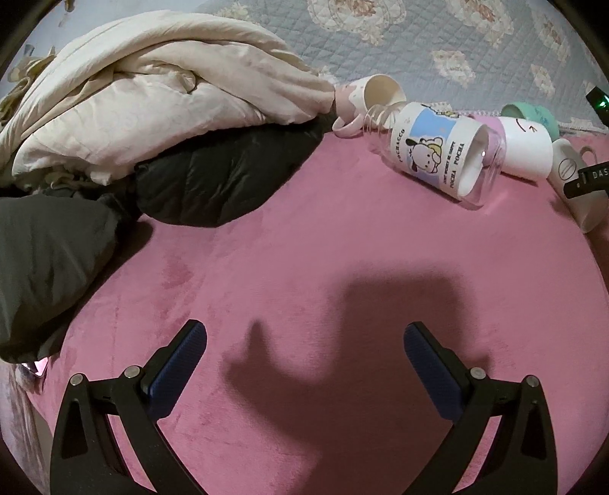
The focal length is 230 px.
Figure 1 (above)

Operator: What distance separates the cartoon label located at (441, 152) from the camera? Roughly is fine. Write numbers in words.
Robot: Fifteen centimetres.
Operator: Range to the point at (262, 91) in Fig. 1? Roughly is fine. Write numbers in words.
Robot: Twenty-two centimetres.
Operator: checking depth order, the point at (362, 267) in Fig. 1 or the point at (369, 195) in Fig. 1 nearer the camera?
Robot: The point at (362, 267) in Fig. 1.
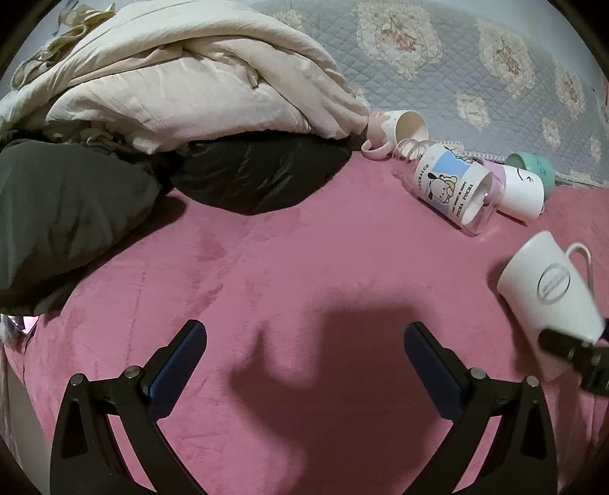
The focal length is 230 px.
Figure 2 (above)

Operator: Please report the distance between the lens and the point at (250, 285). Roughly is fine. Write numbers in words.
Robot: Twenty-one centimetres.
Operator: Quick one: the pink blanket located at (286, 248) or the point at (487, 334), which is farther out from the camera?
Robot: The pink blanket located at (286, 248).
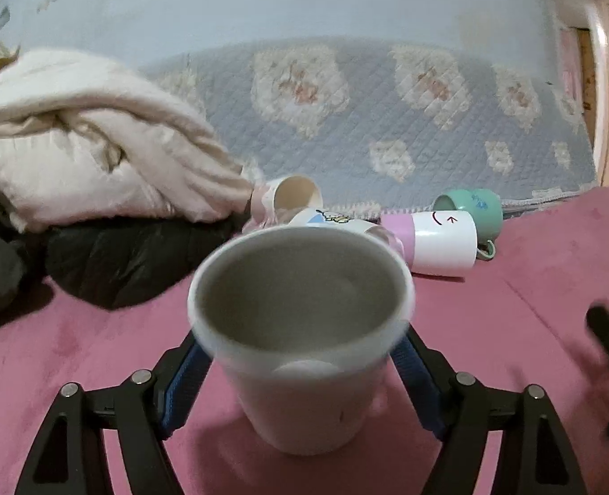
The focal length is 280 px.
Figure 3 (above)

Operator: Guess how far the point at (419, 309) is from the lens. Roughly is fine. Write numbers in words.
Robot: Twenty-four centimetres.
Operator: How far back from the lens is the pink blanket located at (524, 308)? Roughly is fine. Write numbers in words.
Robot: Twenty-four centimetres.
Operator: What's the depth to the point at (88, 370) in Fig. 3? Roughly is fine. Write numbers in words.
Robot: Sixteen centimetres.
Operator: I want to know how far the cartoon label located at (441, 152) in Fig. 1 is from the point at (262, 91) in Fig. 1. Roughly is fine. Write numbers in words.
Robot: Twenty centimetres.
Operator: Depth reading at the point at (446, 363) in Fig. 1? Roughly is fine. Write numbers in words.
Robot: Seven centimetres.
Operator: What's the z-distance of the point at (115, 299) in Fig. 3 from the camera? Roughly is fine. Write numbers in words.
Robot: Twenty-five centimetres.
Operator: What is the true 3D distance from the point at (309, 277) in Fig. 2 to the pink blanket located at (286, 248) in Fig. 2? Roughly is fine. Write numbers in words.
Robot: Five centimetres.
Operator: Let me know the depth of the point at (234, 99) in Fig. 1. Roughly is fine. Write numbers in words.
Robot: Twenty-one centimetres.
